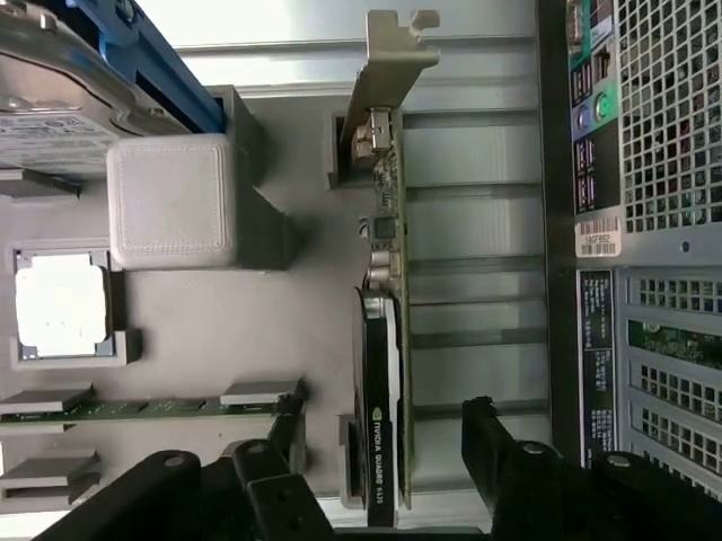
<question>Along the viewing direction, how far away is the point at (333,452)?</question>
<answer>23.6cm</answer>
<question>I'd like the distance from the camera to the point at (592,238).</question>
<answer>20.8cm</answer>
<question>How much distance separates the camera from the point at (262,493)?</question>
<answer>8.3cm</answer>
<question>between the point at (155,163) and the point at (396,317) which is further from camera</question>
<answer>the point at (396,317)</answer>
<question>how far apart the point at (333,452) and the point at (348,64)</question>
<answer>20.8cm</answer>
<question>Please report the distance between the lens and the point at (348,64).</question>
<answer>23.7cm</answer>
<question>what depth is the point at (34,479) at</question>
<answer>21.1cm</answer>
